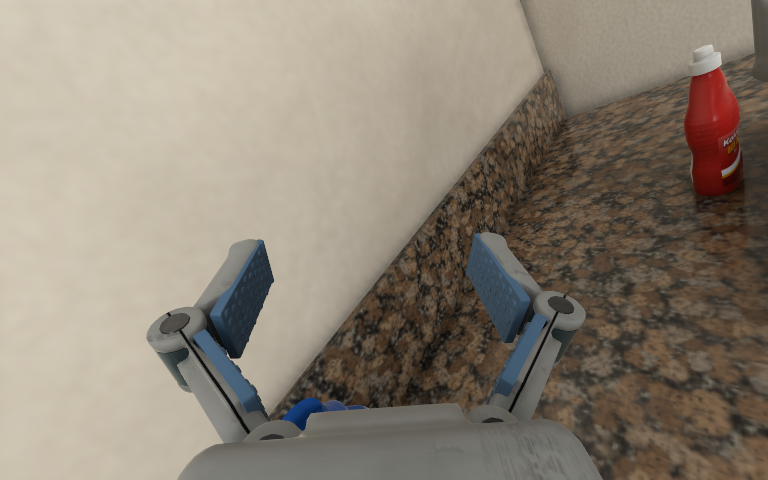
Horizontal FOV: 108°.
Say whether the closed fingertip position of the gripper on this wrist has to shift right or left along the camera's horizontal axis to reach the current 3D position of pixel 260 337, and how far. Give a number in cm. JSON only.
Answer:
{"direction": "left", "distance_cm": 15.7}

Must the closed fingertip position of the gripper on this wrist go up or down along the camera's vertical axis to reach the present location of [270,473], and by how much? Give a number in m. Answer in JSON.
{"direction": "down", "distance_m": 0.029}

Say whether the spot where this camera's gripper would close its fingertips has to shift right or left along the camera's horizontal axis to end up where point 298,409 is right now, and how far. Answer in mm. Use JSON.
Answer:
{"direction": "left", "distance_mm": 69}

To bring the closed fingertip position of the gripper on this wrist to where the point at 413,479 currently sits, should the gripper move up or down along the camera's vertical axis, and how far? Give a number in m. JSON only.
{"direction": "down", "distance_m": 0.030}

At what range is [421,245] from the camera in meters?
0.531

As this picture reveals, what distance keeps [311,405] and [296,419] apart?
0.018 meters

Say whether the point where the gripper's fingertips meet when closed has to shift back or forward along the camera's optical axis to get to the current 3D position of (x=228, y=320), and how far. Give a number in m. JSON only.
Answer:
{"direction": "back", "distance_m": 0.042}

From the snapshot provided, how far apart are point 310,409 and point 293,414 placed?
0.048 ft

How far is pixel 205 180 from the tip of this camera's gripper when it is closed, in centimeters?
30.3

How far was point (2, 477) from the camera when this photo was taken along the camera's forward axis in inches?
9.38

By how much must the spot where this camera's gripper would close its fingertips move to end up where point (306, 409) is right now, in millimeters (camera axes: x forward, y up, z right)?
(111, -142, -62)

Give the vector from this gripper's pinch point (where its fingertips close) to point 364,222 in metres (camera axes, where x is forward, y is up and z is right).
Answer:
(0.343, 0.038, -0.027)

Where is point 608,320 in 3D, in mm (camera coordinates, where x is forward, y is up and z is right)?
(398, -114, 319)

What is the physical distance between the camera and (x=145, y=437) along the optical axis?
29.5 cm

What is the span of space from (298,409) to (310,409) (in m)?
0.011

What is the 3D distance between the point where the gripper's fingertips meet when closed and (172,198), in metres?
0.302

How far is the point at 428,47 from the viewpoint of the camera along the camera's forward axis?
0.603m

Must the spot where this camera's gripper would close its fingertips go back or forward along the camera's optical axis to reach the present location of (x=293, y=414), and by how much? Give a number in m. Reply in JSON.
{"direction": "forward", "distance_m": 0.107}

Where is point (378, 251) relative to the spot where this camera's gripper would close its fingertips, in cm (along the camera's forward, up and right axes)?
(35.8, -1.2, -0.4)

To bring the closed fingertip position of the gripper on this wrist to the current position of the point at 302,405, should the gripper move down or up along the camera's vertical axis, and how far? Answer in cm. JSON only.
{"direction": "down", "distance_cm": 13.6}
